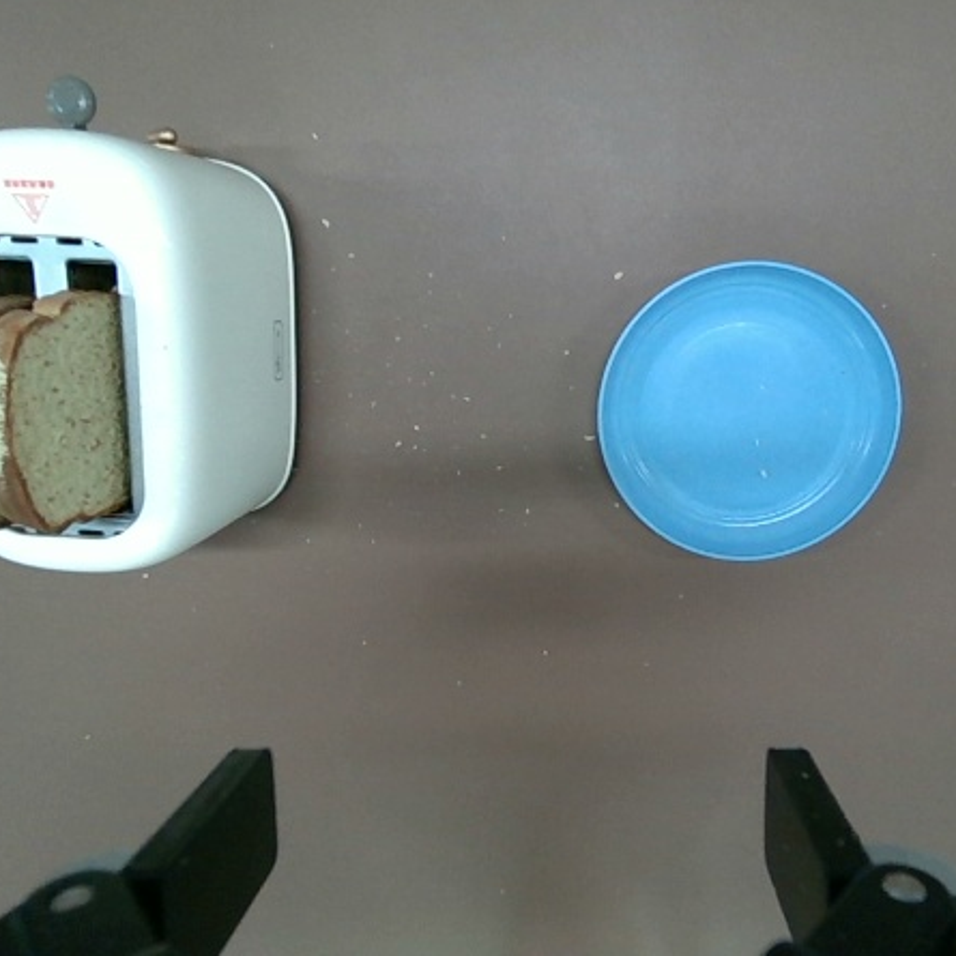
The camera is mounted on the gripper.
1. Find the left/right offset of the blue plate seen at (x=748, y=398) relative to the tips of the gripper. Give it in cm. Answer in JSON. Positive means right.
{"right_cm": 12.5}
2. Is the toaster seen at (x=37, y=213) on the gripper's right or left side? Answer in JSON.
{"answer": "left"}
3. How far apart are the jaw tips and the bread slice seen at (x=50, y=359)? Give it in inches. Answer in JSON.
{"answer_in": 12.5}
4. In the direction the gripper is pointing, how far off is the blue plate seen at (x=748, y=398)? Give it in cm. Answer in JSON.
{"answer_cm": 40.4}
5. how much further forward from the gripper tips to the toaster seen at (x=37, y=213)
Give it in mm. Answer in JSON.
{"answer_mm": 241}
